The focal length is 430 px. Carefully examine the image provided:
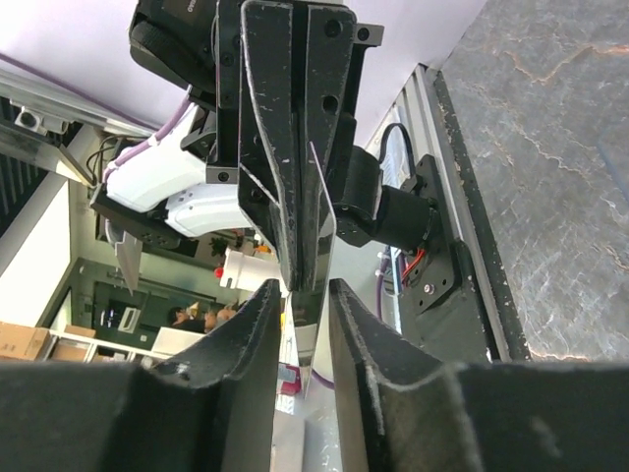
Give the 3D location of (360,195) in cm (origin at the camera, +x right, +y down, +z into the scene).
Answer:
(4.4, -3.9, 41.1)

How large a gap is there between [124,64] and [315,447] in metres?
0.66

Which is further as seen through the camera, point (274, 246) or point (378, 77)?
point (378, 77)

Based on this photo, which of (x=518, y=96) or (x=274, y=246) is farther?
(x=518, y=96)

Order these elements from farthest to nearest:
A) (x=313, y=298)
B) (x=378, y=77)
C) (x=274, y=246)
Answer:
(x=378, y=77) → (x=274, y=246) → (x=313, y=298)

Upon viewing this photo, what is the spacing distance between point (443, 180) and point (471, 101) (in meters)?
0.09

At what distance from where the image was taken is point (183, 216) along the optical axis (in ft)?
1.64

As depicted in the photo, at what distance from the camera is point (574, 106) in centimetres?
33.1

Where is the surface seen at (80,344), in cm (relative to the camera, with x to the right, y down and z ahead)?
(-200.6, 92.9, 358.0)

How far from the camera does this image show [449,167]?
484 mm

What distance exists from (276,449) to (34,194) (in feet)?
14.45

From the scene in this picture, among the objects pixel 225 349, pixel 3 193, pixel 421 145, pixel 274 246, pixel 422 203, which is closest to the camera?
pixel 225 349

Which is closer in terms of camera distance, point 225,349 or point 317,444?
point 225,349

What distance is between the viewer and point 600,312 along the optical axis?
26.1 cm

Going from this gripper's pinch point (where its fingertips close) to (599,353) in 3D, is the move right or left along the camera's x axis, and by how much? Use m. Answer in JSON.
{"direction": "right", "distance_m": 0.174}

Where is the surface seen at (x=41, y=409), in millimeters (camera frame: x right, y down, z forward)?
(-26, 17, 40)

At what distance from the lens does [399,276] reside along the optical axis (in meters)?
0.51

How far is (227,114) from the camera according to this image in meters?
0.22

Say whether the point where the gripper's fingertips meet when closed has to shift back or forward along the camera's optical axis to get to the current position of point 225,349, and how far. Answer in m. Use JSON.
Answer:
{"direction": "back", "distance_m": 0.057}

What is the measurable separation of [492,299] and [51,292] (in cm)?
454.9

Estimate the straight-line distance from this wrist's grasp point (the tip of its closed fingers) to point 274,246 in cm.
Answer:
6.0

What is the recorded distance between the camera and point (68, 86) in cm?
72.0

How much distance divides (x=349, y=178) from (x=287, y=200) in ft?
0.80

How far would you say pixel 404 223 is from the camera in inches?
17.61

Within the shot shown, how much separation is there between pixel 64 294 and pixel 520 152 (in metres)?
4.40

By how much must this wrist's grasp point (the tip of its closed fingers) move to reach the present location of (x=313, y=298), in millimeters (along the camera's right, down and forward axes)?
(3, 7, 21)

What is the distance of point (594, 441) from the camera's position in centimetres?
3.6
